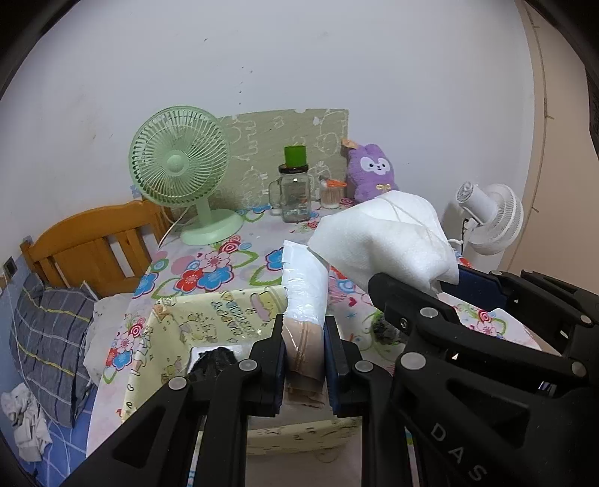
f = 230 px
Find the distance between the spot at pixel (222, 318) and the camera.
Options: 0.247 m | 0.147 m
0.247 m
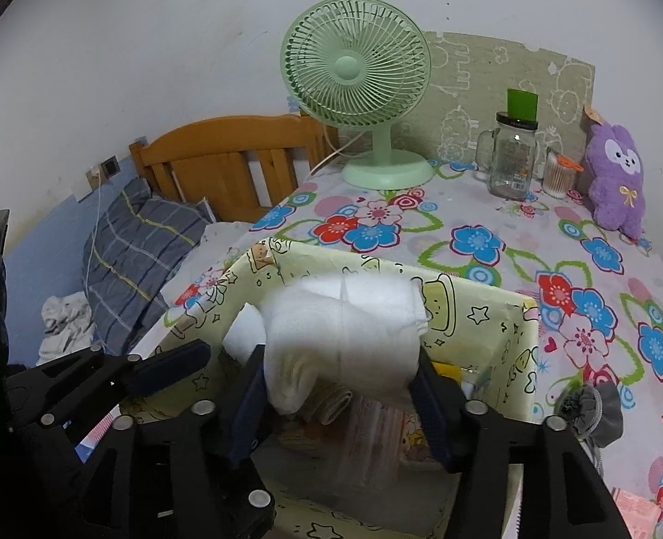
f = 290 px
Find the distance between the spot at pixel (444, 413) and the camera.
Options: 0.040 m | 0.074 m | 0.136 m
0.074 m
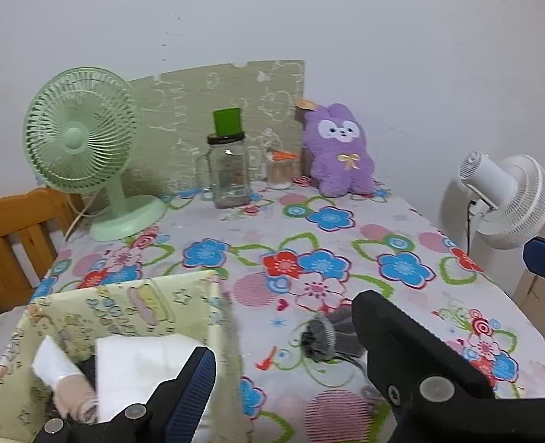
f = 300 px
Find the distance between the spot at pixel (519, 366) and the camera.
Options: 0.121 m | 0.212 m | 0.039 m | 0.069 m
0.212 m
